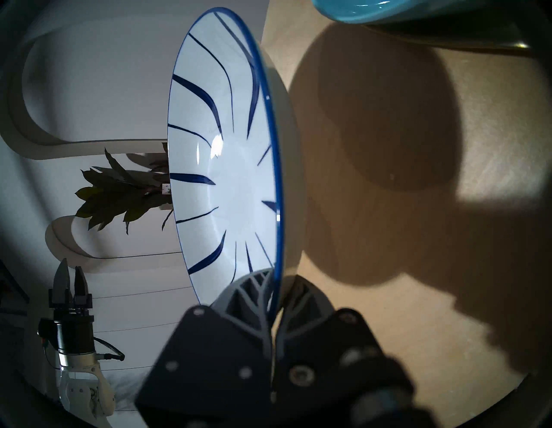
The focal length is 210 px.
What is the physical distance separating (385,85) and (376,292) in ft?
0.42

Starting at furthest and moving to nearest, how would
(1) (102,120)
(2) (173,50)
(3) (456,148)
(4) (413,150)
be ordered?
(1) (102,120) → (2) (173,50) → (4) (413,150) → (3) (456,148)

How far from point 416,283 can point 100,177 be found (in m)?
1.46

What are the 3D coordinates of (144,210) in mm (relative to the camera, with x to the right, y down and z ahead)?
(-813, -22, 1270)

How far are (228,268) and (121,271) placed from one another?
2.35 m

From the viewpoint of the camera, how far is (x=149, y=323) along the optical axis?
200.1cm

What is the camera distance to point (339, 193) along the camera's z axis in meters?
0.16

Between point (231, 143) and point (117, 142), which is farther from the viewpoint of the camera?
point (117, 142)

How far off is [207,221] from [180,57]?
15.0cm

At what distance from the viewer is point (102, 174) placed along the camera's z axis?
1.09m

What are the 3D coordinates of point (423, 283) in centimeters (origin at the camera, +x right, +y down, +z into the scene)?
(7.8, 3.6, 10.0)

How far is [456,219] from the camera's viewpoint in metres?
0.08

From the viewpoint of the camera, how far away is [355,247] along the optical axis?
0.483ft

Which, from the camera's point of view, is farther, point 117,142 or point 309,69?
point 117,142

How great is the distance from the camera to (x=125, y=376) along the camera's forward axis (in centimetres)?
159.6

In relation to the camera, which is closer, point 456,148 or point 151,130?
point 456,148

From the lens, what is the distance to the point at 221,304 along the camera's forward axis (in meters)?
0.08

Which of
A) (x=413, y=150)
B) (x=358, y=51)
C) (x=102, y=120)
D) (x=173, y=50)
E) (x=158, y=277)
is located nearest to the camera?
(x=413, y=150)

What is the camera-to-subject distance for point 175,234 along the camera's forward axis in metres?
2.06

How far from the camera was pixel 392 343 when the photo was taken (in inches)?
4.67

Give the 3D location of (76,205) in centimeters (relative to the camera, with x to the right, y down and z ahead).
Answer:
(-143.7, -6.8, 131.6)

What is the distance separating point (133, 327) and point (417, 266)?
2630 millimetres

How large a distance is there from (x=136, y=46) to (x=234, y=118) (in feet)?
4.69
